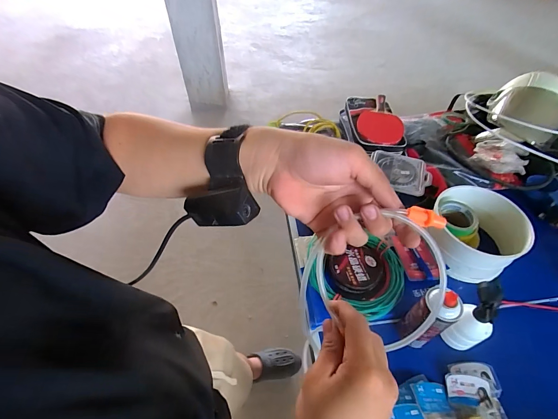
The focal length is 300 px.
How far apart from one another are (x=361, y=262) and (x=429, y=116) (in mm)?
752

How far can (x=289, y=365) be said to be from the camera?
4.010ft

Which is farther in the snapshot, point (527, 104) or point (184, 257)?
point (184, 257)

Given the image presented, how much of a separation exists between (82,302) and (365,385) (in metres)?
0.248

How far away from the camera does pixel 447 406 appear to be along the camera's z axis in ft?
1.812

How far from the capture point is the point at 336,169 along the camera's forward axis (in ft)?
0.806

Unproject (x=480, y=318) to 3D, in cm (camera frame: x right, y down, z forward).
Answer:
(36.5, 19.7, 53.9)

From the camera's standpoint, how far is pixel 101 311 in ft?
0.959

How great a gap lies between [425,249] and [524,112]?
0.600 meters

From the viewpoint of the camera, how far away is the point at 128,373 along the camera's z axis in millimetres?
273

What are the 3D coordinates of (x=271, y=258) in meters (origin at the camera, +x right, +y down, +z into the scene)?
(-0.039, 0.260, 1.593)

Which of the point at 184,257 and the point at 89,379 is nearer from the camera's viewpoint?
the point at 89,379

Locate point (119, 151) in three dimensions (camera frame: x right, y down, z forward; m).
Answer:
(-0.171, -0.062, 0.319)

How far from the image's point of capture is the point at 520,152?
2.932 ft

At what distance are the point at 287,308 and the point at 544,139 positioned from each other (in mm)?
1184

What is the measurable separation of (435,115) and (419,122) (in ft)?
0.269

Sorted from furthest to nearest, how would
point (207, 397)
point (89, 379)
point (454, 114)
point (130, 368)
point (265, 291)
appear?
point (265, 291)
point (454, 114)
point (207, 397)
point (130, 368)
point (89, 379)

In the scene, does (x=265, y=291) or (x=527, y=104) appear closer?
(x=527, y=104)

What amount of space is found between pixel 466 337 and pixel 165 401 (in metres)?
0.561

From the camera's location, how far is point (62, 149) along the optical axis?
29.3cm

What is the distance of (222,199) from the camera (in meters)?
0.267

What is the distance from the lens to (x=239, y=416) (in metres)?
1.198

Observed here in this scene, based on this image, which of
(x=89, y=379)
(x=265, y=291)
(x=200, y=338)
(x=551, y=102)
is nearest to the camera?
(x=89, y=379)
